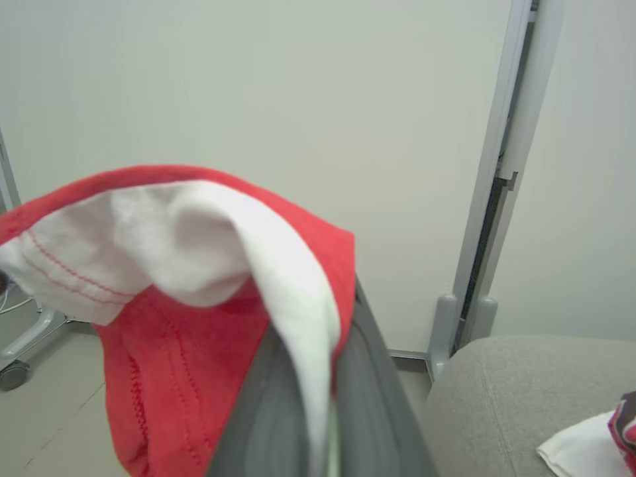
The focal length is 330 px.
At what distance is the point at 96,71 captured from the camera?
586 millimetres

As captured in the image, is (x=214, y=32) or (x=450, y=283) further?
(x=450, y=283)

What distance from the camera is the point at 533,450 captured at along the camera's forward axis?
0.863ft

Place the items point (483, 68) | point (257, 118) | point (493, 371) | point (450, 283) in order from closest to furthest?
point (493, 371)
point (483, 68)
point (257, 118)
point (450, 283)

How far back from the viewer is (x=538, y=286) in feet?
2.092

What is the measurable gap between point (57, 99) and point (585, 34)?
3.040 feet

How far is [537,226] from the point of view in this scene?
0.589 meters

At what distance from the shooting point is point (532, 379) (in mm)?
329

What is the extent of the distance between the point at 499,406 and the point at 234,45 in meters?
0.630

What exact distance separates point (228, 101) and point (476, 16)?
42.3 cm

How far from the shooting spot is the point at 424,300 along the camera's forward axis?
68.6cm

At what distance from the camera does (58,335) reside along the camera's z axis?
34.35 inches

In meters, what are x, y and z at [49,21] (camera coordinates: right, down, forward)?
(-0.484, -0.391, 0.561)

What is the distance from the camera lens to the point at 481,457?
289mm

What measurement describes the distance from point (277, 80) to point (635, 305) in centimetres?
82.7

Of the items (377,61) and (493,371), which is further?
(377,61)

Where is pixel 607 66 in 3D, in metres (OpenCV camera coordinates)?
(0.451, -0.268, 0.469)

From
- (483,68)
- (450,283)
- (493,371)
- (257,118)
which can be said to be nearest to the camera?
(493,371)

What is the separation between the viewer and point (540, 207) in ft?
1.880

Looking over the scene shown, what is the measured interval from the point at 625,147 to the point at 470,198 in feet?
0.855

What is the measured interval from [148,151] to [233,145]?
0.174 meters

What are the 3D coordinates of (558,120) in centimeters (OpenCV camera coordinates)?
(39.7, -19.5, 51.2)

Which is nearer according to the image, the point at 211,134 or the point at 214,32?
the point at 214,32
